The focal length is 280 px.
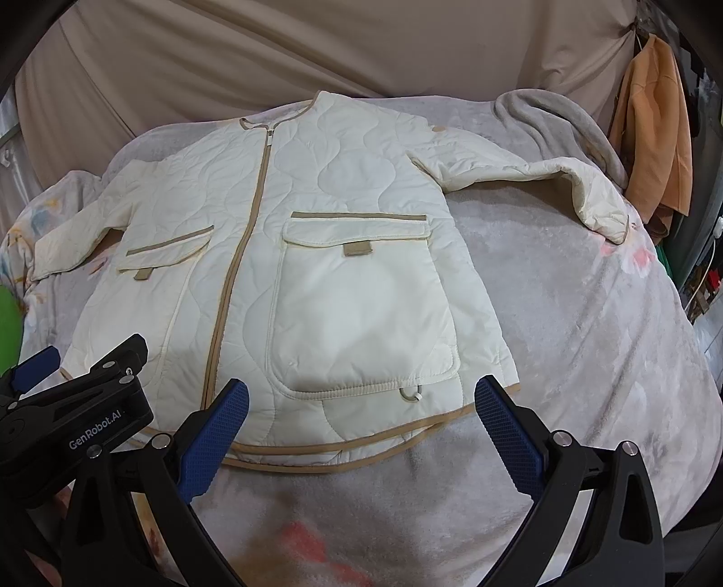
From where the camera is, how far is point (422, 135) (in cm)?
40.8

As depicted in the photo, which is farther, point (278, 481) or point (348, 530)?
point (278, 481)

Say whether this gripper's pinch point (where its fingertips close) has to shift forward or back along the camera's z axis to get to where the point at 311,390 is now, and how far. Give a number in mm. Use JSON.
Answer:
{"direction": "forward", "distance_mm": 50}

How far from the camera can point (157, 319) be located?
22.4cm

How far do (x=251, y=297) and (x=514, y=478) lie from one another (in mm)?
232

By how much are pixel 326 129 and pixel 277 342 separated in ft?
1.193

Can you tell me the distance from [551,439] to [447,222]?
24.7 centimetres

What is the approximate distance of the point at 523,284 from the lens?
0.863 feet

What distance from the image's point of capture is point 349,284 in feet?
0.744

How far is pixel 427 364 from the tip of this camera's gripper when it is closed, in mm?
67

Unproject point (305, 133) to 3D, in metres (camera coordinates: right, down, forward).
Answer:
(-0.096, -0.278, 0.391)

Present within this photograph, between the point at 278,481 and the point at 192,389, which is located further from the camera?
the point at 192,389

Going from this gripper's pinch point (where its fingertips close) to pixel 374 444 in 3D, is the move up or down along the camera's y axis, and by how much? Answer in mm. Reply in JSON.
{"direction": "down", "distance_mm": 55}

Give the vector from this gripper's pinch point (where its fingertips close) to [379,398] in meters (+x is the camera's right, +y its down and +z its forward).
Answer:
(0.009, 0.025, 0.045)

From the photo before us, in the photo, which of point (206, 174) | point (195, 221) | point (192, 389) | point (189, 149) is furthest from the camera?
point (189, 149)

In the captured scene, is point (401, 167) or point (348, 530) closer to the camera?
point (348, 530)

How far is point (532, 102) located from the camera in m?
0.407

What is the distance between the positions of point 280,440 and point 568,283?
0.330m

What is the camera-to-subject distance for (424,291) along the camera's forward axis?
0.216m

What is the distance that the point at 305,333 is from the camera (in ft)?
0.659

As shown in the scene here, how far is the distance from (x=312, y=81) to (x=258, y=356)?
0.583m

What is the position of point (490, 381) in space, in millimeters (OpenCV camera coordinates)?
(50, 31, 101)

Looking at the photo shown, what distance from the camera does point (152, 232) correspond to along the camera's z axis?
30.9 cm

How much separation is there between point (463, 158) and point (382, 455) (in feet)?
1.345

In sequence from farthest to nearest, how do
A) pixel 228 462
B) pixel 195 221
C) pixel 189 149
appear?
pixel 189 149 → pixel 195 221 → pixel 228 462

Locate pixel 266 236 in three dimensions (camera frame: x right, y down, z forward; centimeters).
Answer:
(-10.5, -7.2, 28.3)

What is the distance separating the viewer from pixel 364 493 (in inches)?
6.02
